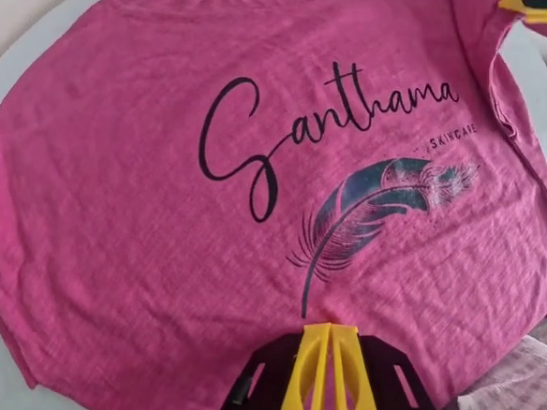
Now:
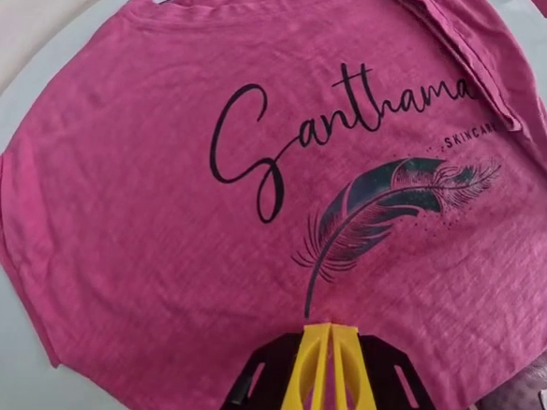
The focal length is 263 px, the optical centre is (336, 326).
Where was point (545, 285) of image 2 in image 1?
[520, 277]
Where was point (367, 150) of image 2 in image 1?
[359, 149]
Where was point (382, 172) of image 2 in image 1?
[373, 171]
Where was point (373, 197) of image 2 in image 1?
[364, 195]
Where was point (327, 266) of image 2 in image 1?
[322, 265]
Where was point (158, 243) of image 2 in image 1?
[143, 246]
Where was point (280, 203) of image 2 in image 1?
[274, 201]
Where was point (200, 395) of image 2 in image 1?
[195, 407]
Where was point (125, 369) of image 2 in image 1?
[110, 385]
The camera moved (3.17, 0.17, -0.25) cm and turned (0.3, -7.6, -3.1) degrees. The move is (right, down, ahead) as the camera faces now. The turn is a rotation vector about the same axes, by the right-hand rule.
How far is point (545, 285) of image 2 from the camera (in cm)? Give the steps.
Same point in image 1: (520, 277)
Lens distortion: too large to triangulate
Estimated depth ≈ 32.1 cm
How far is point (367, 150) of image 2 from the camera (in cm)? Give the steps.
Same point in image 1: (359, 149)
Lens distortion: too large to triangulate
Estimated depth ≈ 22.8 cm
